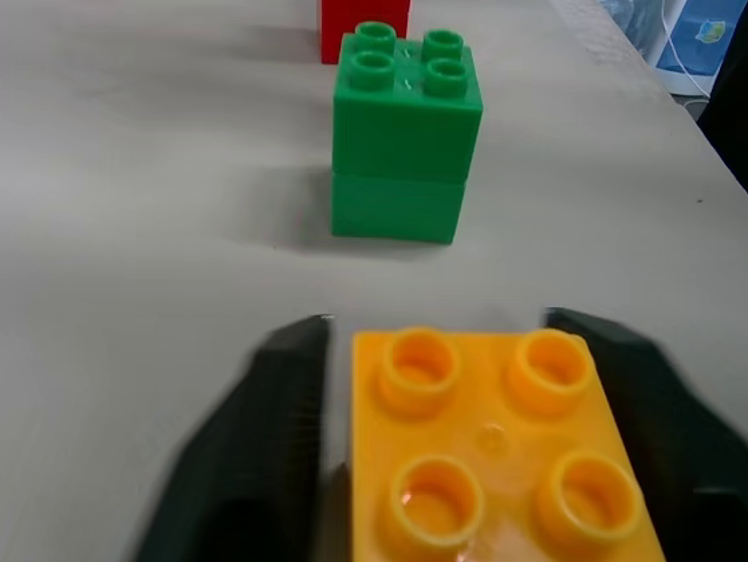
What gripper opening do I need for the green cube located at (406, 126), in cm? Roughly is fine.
3cm

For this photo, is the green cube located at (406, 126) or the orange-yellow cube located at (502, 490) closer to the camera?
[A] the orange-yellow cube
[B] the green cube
A

